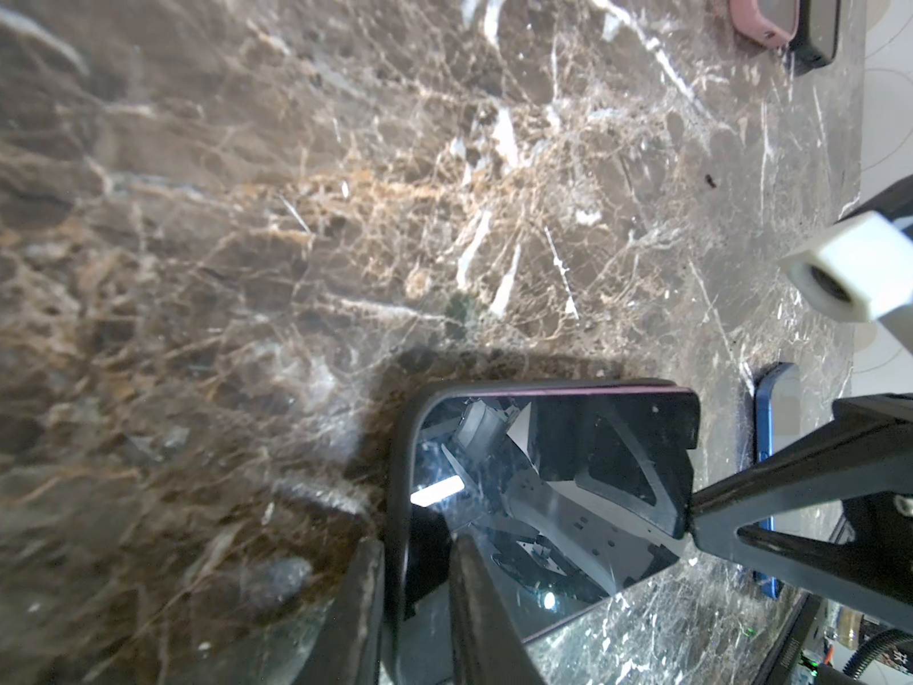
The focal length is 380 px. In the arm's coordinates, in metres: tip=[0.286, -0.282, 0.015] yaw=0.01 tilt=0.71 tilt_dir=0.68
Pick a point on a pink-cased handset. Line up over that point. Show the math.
Pink-cased handset: at (756, 27)
Spot straight below the gripper: (411, 564)
Gap right in the image: about 0.221 m
Gap up in the image: about 0.204 m
Image right, in the arm's axes = (cos(yaw), sin(yaw)) = (cos(0.01), sin(0.01)) = (1.000, 0.010)
Image up, in the arm's axes = (-sin(yaw), cos(yaw)) = (-0.010, 1.000)
Move = gap right * image right + gap up * image up = 0.221 * (1.000, 0.010) + 0.204 * (-0.010, 1.000) = (0.219, 0.206) m
New position = tip + move = (0.286, -0.282) + (0.219, 0.206) = (0.505, -0.076) m
Distance to move = sqrt(0.219^2 + 0.206^2) = 0.301 m
Lined up before moving (within 0.02 m)? 0.301 >= 0.02, so no
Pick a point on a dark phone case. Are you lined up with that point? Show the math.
Dark phone case: at (806, 51)
Spot straight below the gripper: (411, 564)
Gap right in the image: about 0.315 m
Gap up in the image: about 0.226 m
Image right, in the arm's axes = (cos(yaw), sin(yaw)) = (cos(0.01), sin(0.01)) = (1.000, 0.010)
Image up, in the arm's axes = (-sin(yaw), cos(yaw)) = (-0.010, 1.000)
Move = gap right * image right + gap up * image up = 0.315 * (1.000, 0.010) + 0.226 * (-0.010, 1.000) = (0.313, 0.229) m
New position = tip + move = (0.286, -0.282) + (0.313, 0.229) = (0.599, -0.053) m
Distance to move = sqrt(0.313^2 + 0.229^2) = 0.388 m
Lined up (within 0.02 m)? 0.388 >= 0.02, so no
